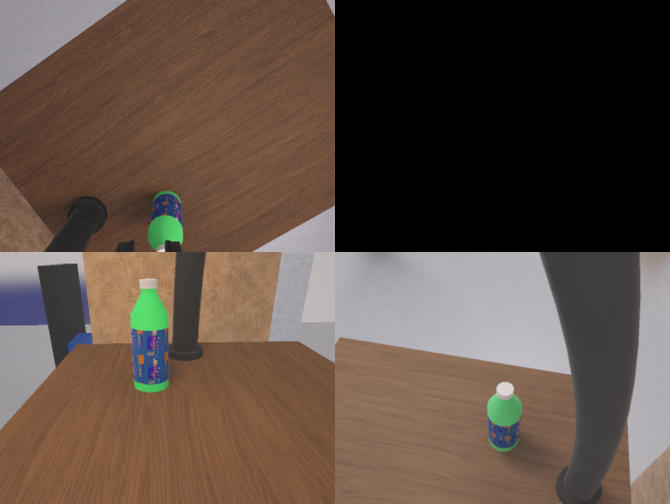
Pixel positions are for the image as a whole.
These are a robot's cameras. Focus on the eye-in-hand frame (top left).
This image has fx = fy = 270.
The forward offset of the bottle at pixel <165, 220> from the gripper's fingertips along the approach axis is 346 mm.
